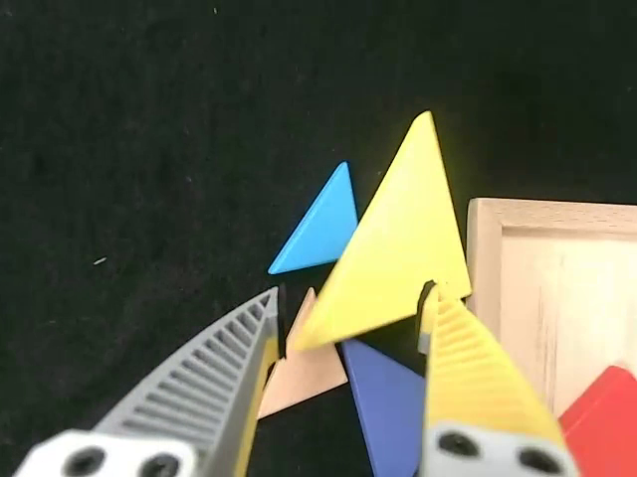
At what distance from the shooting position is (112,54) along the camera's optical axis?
0.522 feet

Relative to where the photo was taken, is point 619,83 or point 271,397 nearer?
point 271,397

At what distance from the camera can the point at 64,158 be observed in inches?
6.11

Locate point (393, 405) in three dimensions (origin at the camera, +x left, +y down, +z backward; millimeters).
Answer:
(-31, 62, -161)

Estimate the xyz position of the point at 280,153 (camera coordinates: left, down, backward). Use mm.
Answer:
(10, -29, -163)

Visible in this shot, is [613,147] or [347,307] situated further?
[613,147]

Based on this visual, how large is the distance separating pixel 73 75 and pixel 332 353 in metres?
0.133

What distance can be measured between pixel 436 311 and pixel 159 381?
0.070 m

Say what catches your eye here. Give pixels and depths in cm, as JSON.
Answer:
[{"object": "light blue triangle", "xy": [322, 224], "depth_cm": 15.9}, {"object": "dark blue triangle", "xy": [389, 401], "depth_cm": 16.1}, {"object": "yellow triangle", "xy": [398, 257], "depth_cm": 15.7}, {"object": "tan triangle", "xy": [304, 370], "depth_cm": 15.8}]

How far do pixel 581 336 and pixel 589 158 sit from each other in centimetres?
6.8

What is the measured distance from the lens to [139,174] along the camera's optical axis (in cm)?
15.7

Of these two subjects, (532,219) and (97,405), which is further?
(532,219)

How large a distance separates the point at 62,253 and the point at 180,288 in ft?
0.134

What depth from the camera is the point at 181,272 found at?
0.156 m

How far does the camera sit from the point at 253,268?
0.522ft

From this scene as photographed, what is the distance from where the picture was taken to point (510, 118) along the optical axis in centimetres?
17.3

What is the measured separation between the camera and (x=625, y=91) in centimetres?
17.8

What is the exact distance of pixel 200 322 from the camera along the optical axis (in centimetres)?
15.6
